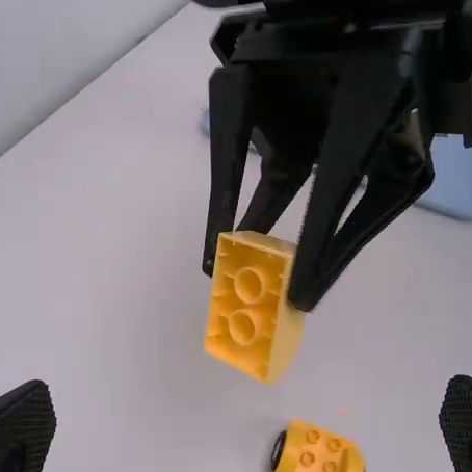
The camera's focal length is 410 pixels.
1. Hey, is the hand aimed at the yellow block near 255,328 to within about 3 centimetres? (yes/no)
yes
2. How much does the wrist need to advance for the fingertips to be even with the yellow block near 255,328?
4.5 centimetres
